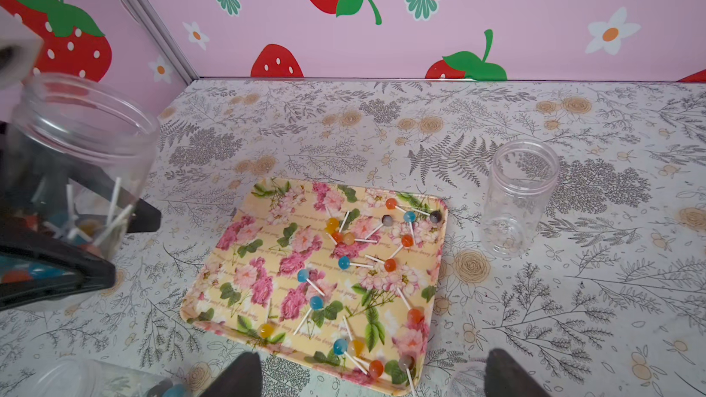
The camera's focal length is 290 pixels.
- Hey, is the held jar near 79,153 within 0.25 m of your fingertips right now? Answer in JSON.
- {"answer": true}
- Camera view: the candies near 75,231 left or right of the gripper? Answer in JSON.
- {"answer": "left"}
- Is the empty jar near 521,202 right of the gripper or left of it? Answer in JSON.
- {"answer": "right"}
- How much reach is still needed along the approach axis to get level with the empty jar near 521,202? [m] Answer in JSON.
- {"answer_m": 0.163}
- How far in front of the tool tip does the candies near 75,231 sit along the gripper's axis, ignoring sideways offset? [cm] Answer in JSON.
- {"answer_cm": 6.9}
